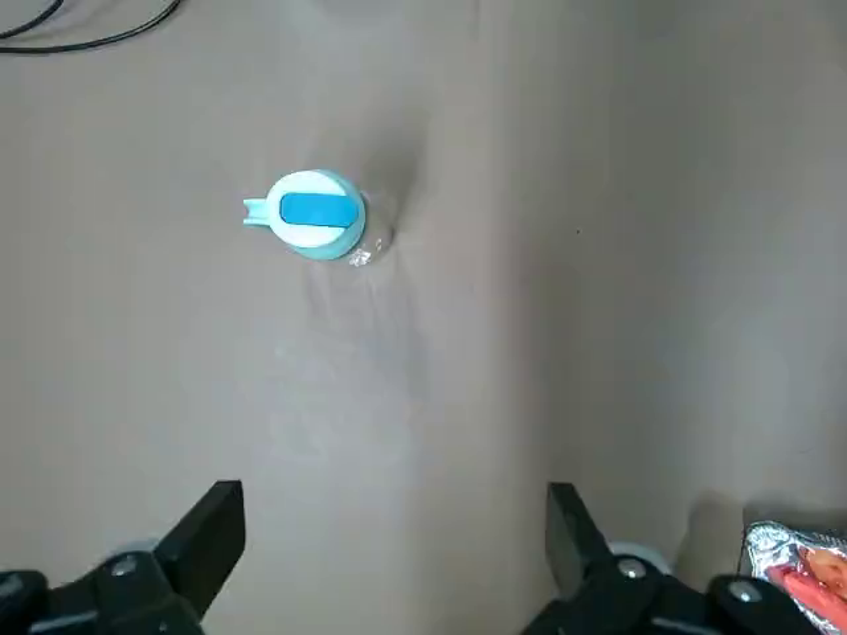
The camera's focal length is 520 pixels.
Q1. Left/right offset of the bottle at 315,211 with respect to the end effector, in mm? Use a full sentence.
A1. Seen from the wrist camera, the bottle at 315,211 is offset from the fingertips by 71 millimetres to the left.

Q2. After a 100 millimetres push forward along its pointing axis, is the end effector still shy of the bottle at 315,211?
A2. Yes.

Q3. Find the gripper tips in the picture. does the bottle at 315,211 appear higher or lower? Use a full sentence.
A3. In the picture, the bottle at 315,211 appears higher than the gripper tips.

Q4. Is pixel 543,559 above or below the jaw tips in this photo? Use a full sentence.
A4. Pixel 543,559 appears below the jaw tips in the photo.

